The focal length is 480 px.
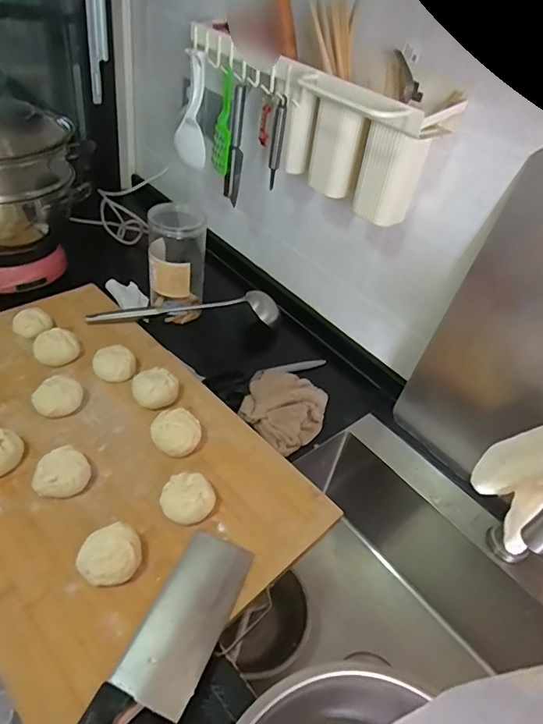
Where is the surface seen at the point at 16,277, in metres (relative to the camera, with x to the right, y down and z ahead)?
(-0.467, -0.155, 0.879)

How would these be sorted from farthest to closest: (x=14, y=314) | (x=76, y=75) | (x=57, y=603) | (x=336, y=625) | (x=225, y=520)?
(x=76, y=75), (x=14, y=314), (x=336, y=625), (x=225, y=520), (x=57, y=603)

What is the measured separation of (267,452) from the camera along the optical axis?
0.681 meters

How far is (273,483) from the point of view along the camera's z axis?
0.646 metres

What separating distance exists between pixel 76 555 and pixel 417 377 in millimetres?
529

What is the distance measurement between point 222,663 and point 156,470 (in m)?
0.243

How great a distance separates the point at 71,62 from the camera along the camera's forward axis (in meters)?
1.146

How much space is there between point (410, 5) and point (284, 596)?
0.812 metres

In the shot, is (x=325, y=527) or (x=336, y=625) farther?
(x=336, y=625)

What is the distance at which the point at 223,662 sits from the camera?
1.643 ft

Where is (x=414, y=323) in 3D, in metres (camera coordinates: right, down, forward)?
(0.235, -0.064, 0.788)

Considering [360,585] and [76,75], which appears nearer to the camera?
[360,585]

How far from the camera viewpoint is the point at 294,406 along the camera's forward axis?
0.736 m

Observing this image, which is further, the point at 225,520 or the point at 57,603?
the point at 225,520

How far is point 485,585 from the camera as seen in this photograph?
682 millimetres

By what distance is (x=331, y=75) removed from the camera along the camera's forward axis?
63.0cm

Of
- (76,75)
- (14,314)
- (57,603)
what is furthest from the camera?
(76,75)

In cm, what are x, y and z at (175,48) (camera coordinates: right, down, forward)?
(-23.5, -76.5, 117.0)

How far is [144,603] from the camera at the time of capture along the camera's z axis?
0.519 m

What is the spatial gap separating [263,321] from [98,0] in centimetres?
80.4

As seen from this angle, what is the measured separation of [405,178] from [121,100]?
2.662 feet

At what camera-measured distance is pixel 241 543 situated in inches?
23.11

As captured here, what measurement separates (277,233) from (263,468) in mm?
481
